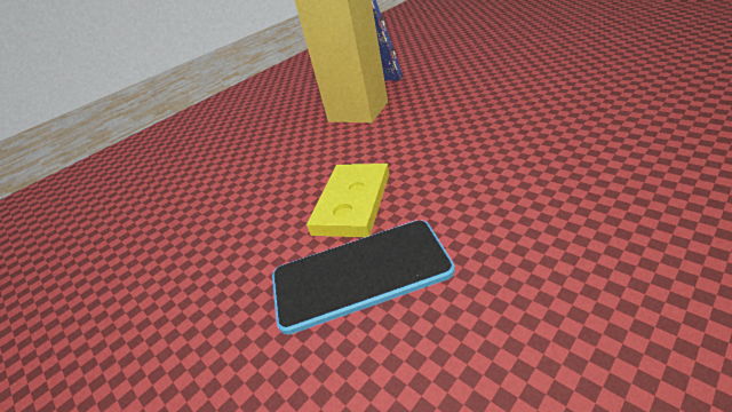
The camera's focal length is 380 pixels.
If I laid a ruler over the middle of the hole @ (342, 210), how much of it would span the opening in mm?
19
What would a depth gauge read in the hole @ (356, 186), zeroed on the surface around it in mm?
3
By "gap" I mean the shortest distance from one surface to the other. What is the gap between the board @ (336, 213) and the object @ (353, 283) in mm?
5
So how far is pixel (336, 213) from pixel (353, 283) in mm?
90
